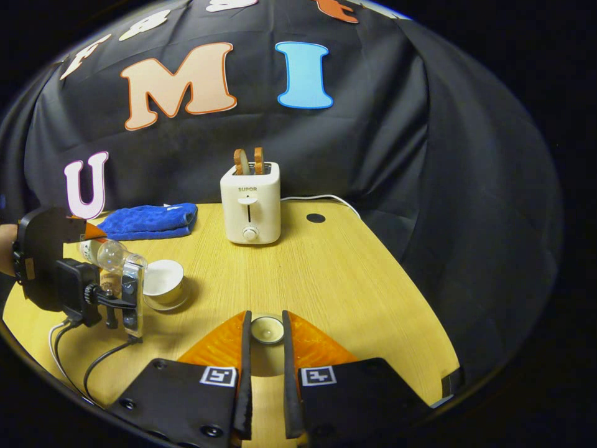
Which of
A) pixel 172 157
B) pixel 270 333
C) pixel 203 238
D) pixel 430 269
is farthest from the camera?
pixel 430 269

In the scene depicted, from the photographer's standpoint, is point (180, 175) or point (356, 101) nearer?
point (356, 101)

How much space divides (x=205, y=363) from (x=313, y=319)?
0.225 meters

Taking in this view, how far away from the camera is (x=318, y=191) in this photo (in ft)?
2.096

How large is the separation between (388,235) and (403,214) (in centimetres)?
10.5

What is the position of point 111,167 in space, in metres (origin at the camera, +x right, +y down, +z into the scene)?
(-0.667, -0.252, 0.458)

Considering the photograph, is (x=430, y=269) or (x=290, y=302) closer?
(x=290, y=302)

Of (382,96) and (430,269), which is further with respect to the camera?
(430,269)

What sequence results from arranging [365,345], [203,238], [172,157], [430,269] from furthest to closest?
[430,269] → [172,157] → [203,238] → [365,345]

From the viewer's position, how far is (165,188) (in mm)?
573

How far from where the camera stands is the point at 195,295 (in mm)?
285

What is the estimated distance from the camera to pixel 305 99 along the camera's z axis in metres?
0.478

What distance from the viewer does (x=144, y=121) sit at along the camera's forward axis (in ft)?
1.317

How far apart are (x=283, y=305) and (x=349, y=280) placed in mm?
133

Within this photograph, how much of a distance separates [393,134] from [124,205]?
1018 millimetres

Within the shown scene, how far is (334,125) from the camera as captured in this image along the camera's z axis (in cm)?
52.1

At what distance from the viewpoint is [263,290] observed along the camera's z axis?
316mm

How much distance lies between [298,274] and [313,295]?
0.209 feet

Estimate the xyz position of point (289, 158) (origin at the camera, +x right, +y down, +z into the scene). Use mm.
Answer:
(-22, -223, 575)

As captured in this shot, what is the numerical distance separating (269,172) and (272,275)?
0.275 meters

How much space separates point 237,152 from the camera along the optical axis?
426mm

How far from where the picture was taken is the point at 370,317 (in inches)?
10.45

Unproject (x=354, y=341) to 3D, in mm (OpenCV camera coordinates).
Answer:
(86, 182, 226)
